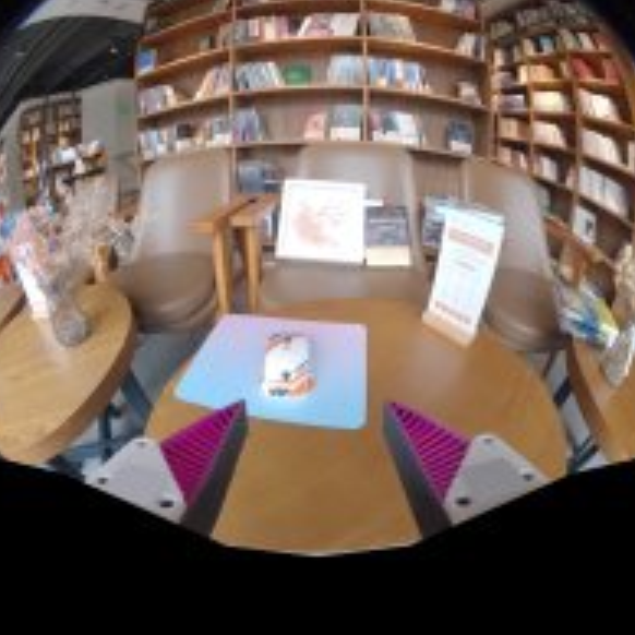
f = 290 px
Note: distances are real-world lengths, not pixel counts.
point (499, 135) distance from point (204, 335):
382 cm
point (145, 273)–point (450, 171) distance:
208 cm
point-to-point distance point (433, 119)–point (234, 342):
206 cm
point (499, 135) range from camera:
245 cm
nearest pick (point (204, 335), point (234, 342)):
point (234, 342)
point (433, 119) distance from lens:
156 cm
